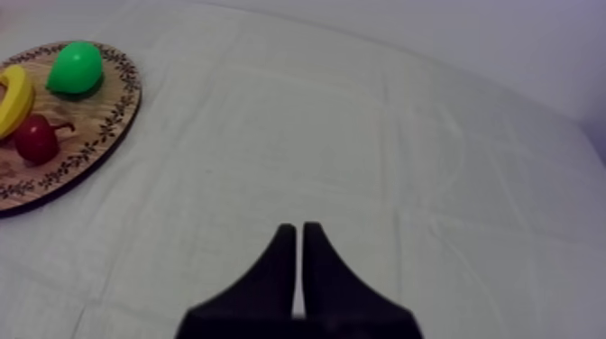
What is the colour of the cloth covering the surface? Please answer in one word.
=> White
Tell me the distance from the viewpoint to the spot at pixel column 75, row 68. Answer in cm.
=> approx. 33.7 centimetres
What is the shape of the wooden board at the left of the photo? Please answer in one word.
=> Round
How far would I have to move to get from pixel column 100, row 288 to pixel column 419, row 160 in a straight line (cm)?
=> approx. 36.9 centimetres
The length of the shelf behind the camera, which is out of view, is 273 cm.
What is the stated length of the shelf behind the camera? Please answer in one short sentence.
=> The shelf is 273 cm long.
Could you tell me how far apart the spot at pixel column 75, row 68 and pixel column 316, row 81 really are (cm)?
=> approx. 32.3 centimetres
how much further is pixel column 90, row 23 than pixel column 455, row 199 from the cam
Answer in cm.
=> approx. 10.0 centimetres
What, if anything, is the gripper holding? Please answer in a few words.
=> Nothing at all
